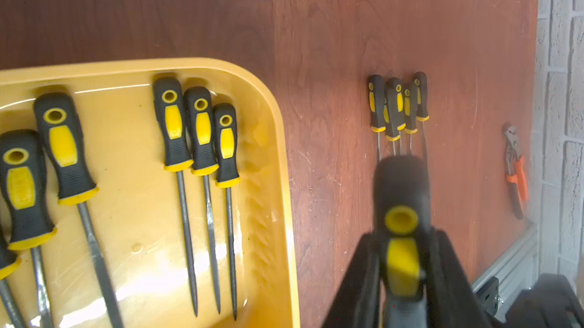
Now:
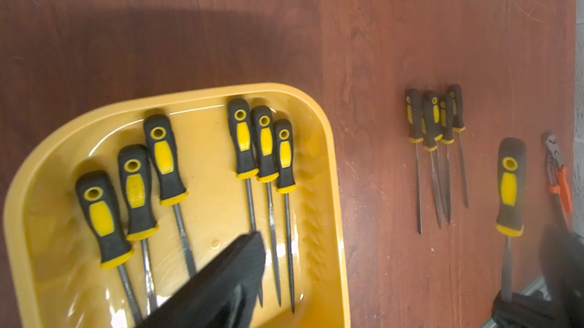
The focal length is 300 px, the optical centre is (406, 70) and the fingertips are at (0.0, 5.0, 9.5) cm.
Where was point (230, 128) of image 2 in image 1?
[157, 112]
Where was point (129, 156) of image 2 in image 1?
[11, 144]
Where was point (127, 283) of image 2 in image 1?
[10, 302]
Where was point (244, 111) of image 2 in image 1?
[175, 92]
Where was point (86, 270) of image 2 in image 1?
out of view
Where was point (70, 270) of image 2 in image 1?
out of view
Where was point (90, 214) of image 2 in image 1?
out of view
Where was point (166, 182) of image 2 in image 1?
[67, 176]
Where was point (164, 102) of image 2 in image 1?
[66, 74]
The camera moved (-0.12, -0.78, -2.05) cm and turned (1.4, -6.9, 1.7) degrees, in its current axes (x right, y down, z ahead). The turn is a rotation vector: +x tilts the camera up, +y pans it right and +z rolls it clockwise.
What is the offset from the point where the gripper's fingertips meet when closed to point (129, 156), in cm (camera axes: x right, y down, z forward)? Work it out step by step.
In image 1: (11, 144)
Lens distortion: small
Corrected for the turn = (11, 144) rotated by (-1.4, 6.9, -1.7) degrees = (97, 151)
Disparity in x = 97 - 129 = -32 px
Pixels from centre = 97 - 406 = -309 px
Depth = (focal length * move right - pixels from centre * move ahead) / disparity = (300 * (-0.12) - (-309) * (-2.05)) / (-32) = (-36 - 633.45) / (-32) = -669.45 / (-32) = 20.9 cm
Right of the camera ≈ -19.4 cm
Down from the camera ≈ 5.6 cm
From the fingertips = (right, down, depth) - fingertips = (-19.4, 5.6, 20.9) - (0.0, 5.0, 9.5) = (-19.4, 0.6, 11.4) cm
Between the fingers? no
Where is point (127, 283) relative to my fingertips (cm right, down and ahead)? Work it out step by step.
In image 1: (10, 302)
Lens distortion: small
Corrected for the turn = (10, 302) rotated by (-1.4, 6.9, -1.7) degrees = (96, 292)
Disparity in x = 96 - 127 = -31 px
Pixels from centre = 96 - 406 = -310 px
Depth = (focal length * move right - pixels from centre * move ahead) / disparity = (300 * (-0.12) - (-310) * (-2.05)) / (-31) = (-36 - 635.5) / (-31) = -671.5 / (-31) = 21.7 cm
Right of the camera ≈ -20.4 cm
Down from the camera ≈ 14.6 cm
From the fingertips = (right, down, depth) - fingertips = (-20.4, 14.6, 21.7) - (0.0, 5.0, 9.5) = (-20.4, 9.6, 12.2) cm
Between the fingers? no
